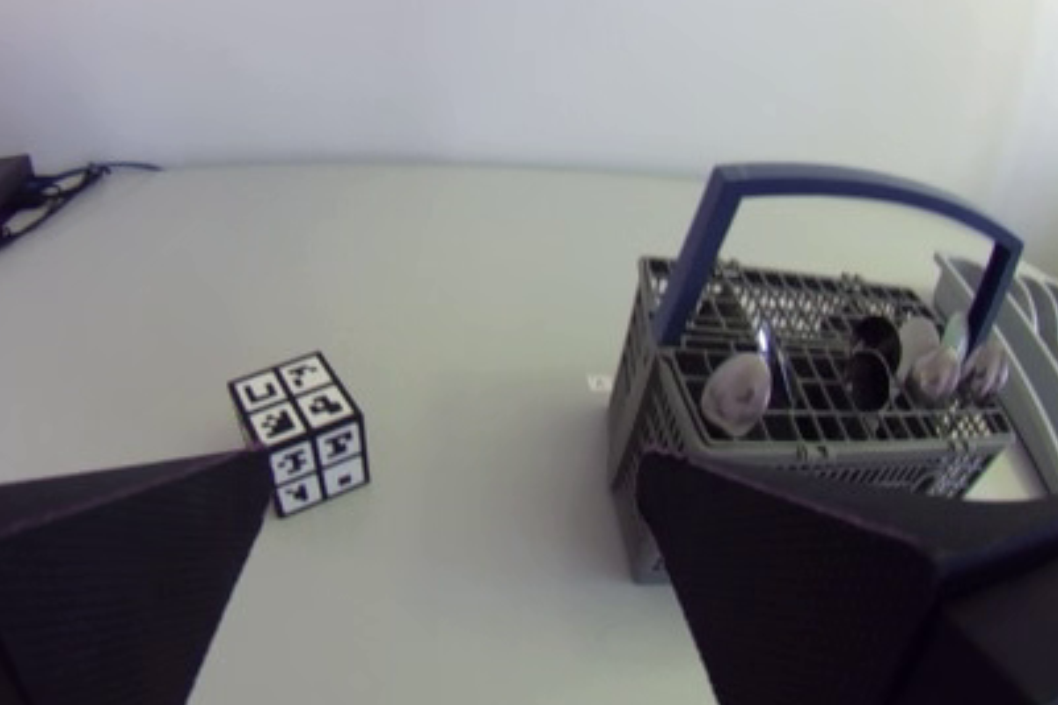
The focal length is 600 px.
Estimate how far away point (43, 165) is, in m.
0.688
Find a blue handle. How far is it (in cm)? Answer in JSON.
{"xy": [771, 180], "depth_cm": 21.8}
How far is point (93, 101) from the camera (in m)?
0.643
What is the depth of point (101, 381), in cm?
39.5
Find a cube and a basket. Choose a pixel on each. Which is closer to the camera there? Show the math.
Cube: pixel (302, 418), depth: about 30.4 cm
Basket: pixel (911, 447), depth: about 21.8 cm
Depths: 21.8 < 30.4
Closer: basket
